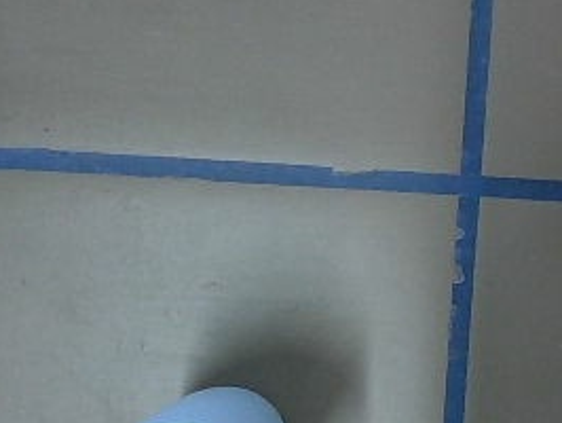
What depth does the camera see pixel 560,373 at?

Its depth is about 45.5 cm.

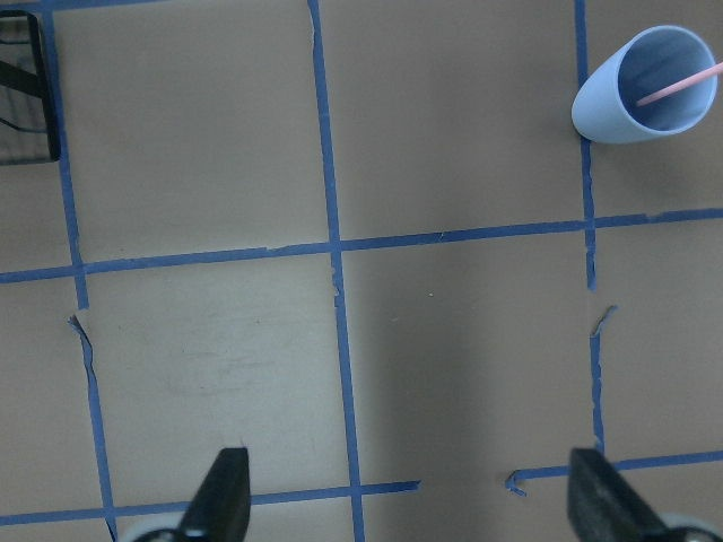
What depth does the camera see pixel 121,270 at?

Its depth is about 49.2 cm.

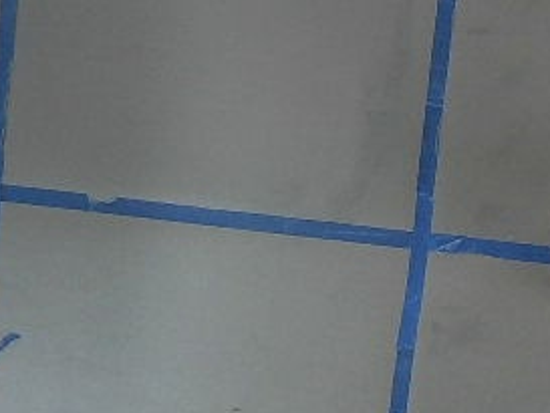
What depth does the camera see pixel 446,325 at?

Its depth is about 52.5 cm.

